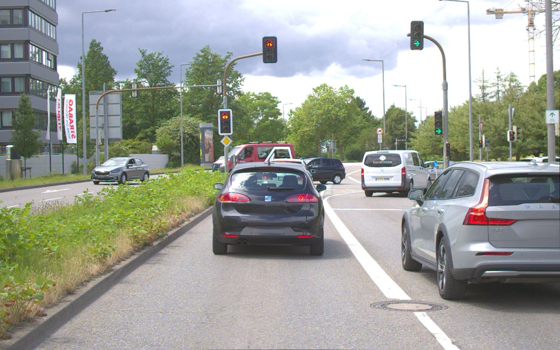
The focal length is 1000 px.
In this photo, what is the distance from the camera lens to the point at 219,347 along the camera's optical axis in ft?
26.7

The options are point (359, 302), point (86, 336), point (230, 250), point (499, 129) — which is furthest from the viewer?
point (499, 129)

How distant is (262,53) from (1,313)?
3720 cm

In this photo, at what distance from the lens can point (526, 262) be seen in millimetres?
9301

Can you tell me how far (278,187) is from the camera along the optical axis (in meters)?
15.2

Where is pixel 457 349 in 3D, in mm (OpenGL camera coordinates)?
(1456, -1436, -8105)

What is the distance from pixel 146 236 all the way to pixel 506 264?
6190 millimetres

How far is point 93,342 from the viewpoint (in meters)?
8.27

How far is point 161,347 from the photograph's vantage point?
8094 mm

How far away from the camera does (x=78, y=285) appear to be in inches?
397

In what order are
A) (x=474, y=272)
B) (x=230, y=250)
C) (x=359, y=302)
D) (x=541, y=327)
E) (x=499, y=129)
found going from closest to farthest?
(x=541, y=327)
(x=474, y=272)
(x=359, y=302)
(x=230, y=250)
(x=499, y=129)

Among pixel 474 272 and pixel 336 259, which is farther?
pixel 336 259

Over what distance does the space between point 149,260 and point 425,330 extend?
599 centimetres

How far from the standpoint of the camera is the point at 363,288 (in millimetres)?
11700

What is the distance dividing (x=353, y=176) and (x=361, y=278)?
4462 cm

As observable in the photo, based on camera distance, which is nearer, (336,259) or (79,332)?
(79,332)

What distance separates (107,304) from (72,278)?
466 mm

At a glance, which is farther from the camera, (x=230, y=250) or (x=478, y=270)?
(x=230, y=250)

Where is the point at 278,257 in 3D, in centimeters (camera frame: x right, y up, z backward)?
(1, -131, -1534)

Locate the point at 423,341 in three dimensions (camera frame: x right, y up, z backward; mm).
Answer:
(1232, -1430, -8486)

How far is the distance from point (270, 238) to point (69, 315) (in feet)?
18.9

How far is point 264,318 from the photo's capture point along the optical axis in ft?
31.5

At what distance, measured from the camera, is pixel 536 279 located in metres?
9.33
